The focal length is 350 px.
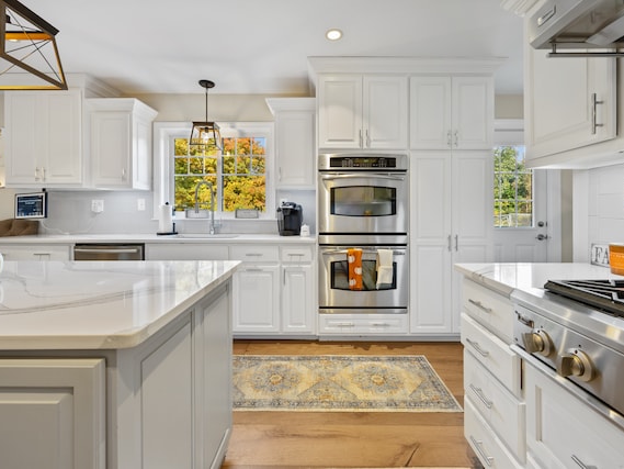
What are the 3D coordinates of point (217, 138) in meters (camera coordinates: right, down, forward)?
(-0.94, -0.95, 3.48)

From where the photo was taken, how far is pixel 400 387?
239cm

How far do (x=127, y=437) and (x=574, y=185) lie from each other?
217 centimetres

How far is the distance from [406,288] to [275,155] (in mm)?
1787

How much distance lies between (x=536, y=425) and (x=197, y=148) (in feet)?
12.7

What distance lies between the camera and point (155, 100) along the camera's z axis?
3961mm

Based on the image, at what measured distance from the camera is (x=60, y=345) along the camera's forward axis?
0.70m

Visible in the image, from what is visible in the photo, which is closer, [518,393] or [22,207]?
[518,393]

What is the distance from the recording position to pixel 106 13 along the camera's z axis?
2.47m

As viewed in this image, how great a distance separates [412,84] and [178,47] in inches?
81.6

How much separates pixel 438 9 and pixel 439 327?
256 cm

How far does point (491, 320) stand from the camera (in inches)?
55.0

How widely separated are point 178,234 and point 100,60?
176cm

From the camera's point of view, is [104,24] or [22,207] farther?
[22,207]

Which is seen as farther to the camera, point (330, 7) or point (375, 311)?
point (375, 311)

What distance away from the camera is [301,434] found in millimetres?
1894

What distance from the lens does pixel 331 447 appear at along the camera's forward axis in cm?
179

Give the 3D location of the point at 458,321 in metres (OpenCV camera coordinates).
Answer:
(1.34, 0.79, 3.23)

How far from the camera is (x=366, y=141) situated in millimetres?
3193

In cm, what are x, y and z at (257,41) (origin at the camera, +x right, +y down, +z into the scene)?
(-45, -158, 287)

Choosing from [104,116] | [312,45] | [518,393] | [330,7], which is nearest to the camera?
[518,393]

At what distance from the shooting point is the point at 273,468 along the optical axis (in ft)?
5.37

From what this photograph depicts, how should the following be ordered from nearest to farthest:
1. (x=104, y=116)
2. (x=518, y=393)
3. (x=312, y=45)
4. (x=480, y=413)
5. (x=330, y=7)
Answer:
(x=518, y=393) → (x=480, y=413) → (x=330, y=7) → (x=312, y=45) → (x=104, y=116)
